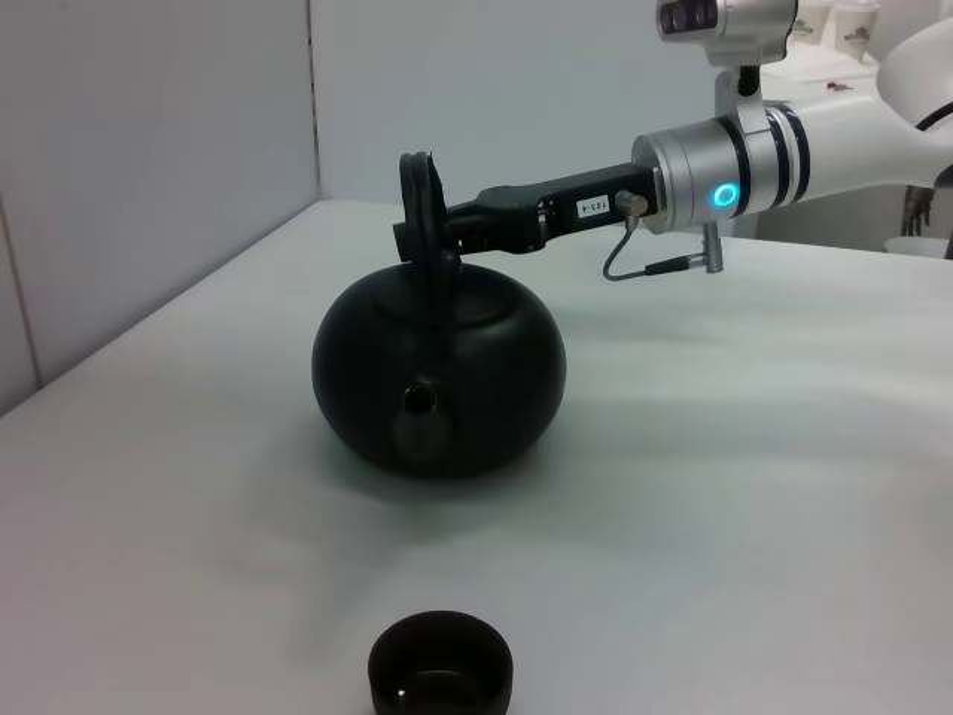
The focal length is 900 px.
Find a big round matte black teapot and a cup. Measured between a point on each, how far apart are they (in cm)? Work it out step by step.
Big round matte black teapot: at (438, 361), depth ≈ 41.9 cm
Cup: at (809, 30), depth ≈ 194.6 cm
Difference in the image plane ≈ 102.1 cm
Depth difference = 194.6 − 41.9 = 152.7 cm
Total distance = √(difference in the image plane² + depth difference²) = √(102.1² + 152.7²) = 183.7 cm
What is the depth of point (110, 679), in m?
0.351
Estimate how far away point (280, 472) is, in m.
0.475
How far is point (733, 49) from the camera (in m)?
0.457
